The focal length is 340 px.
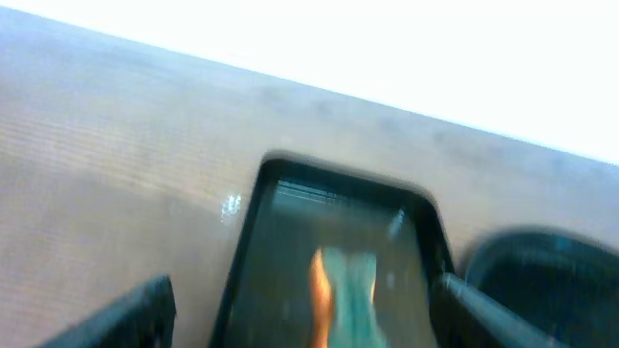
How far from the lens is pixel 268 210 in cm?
33.4

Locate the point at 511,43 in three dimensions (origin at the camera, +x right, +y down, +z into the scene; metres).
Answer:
(0.330, -0.213, 0.557)

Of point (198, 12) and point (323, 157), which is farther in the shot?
point (198, 12)

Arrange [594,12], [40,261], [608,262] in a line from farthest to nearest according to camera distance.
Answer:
[594,12] → [608,262] → [40,261]

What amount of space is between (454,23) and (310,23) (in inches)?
8.91

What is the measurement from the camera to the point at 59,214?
0.886ft

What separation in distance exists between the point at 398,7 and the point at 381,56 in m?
0.077

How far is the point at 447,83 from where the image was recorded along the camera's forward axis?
600 millimetres

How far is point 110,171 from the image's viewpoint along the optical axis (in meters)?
0.318

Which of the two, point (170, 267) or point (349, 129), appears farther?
point (349, 129)

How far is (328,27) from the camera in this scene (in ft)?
1.777

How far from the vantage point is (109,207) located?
288 mm

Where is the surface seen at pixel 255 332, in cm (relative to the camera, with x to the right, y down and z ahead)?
(-3.9, 11.4, 24.2)

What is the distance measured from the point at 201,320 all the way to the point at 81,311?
79 millimetres

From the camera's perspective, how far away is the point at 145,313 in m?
0.080

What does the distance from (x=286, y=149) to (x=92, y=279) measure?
0.802ft

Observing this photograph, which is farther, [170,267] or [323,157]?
[323,157]

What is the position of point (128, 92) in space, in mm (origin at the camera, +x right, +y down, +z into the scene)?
(-227, -102, 420)

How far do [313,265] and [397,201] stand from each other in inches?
5.40

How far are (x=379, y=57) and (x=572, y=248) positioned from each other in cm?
38.2

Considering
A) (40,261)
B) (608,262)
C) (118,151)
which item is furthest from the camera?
(608,262)

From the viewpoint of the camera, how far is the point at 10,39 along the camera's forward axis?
43.8 centimetres

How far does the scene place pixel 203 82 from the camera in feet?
1.595
